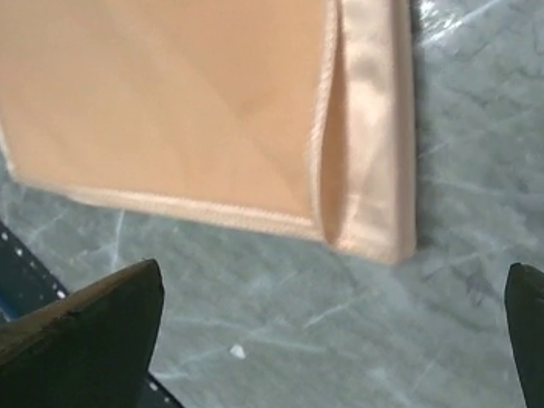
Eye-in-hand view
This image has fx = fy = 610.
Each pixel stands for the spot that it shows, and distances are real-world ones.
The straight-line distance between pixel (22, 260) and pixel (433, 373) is 27.0 centimetres.
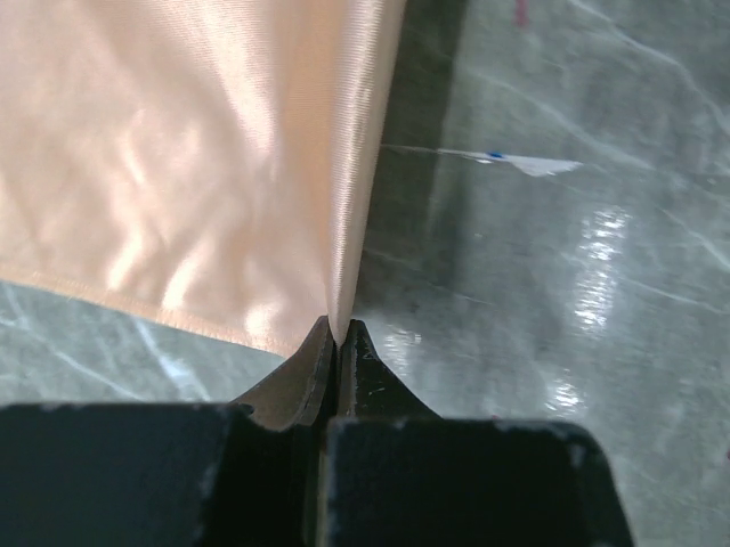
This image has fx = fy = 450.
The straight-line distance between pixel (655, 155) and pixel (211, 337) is 18.6 centimetres.
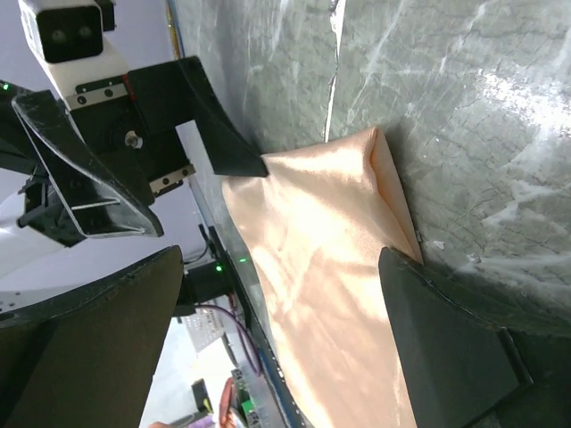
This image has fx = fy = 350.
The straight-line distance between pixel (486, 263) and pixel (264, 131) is 18.5 centimetres.
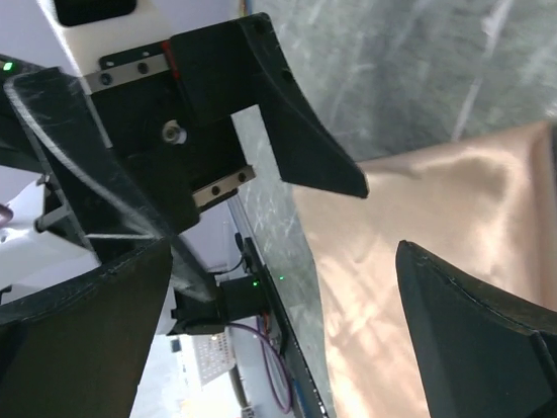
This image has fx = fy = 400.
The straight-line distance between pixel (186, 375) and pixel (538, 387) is 300.7 centimetres.
